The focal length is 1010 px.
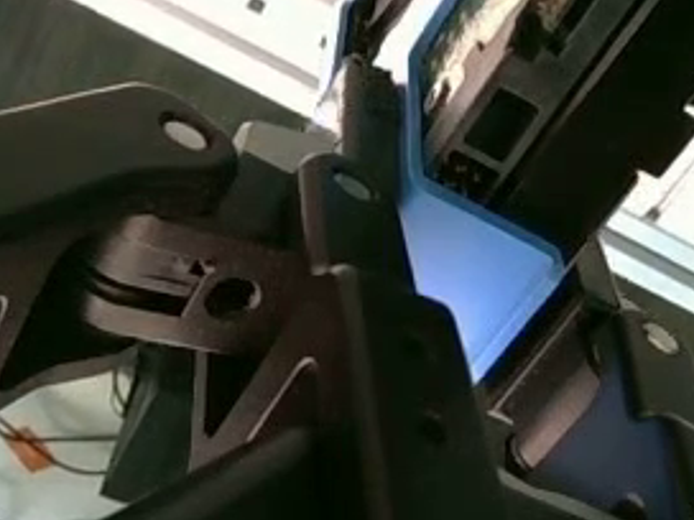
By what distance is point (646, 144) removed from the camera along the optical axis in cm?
12.8

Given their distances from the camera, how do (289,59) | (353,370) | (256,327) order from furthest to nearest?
(289,59)
(256,327)
(353,370)

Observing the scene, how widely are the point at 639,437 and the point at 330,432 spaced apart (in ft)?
0.132

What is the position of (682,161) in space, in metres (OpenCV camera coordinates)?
(0.176, -0.051, 0.523)

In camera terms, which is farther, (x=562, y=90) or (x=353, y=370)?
(x=562, y=90)

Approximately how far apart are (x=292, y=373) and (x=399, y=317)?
0.012 meters

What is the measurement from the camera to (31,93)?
1.393m

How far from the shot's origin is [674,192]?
0.533 metres

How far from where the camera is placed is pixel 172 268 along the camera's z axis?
0.107 m

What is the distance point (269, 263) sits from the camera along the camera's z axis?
0.110 metres

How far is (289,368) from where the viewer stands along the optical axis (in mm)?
98

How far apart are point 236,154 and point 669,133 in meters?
0.055

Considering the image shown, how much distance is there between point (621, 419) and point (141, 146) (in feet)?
0.199

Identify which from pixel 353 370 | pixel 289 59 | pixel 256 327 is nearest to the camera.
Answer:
pixel 353 370

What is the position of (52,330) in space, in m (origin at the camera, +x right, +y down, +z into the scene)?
(-0.030, 0.007, 0.105)

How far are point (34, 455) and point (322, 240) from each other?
1.609 meters

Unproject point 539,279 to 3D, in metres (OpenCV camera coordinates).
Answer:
(0.026, 0.003, 0.134)

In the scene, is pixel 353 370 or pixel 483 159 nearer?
pixel 353 370

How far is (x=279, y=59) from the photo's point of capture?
1.651ft

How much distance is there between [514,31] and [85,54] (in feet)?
4.293

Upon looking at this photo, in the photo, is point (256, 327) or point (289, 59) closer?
point (256, 327)

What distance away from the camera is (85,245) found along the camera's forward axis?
10.4 centimetres

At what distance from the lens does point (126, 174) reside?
0.328ft
